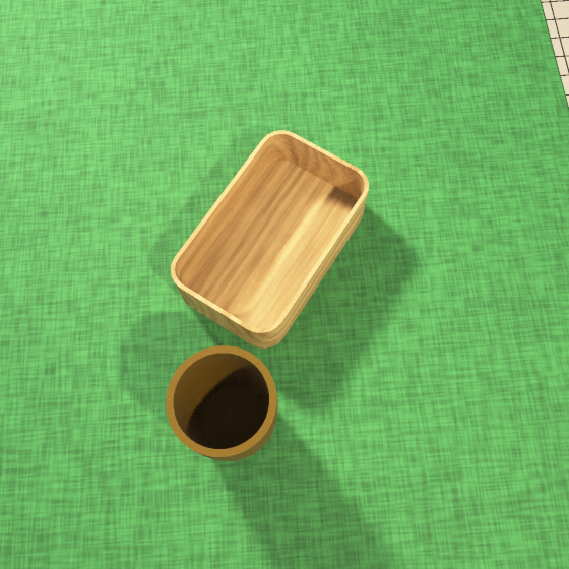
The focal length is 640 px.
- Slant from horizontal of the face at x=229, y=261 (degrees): 0 degrees
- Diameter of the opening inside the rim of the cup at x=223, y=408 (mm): 45 millimeters
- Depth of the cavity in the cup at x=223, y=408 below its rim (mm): 63 millimeters
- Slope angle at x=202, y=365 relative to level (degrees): 89 degrees
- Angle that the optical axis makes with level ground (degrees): 70 degrees
